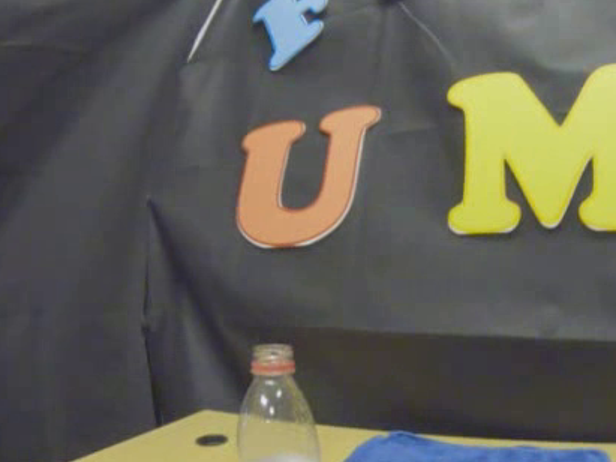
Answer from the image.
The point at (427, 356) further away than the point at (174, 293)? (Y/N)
N
